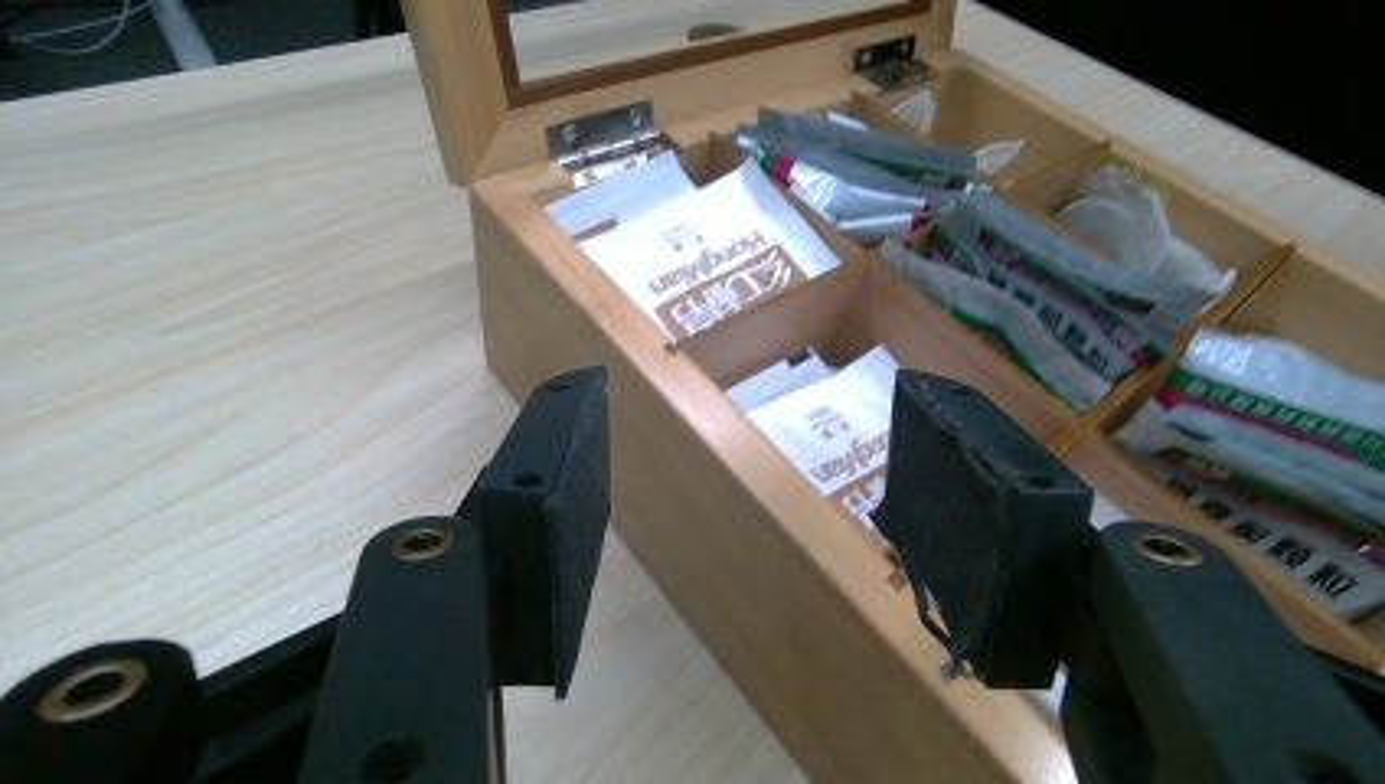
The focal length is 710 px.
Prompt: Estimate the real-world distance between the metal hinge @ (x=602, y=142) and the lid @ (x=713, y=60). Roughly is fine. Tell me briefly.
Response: About 51 millimetres apart.

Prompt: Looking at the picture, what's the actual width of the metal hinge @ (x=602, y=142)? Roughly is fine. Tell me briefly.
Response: Roughly 18 millimetres.

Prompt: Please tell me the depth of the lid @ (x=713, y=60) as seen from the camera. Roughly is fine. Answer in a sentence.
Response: That's 233 millimetres.

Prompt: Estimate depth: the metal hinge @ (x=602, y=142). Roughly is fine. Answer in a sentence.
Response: That's 215 millimetres.

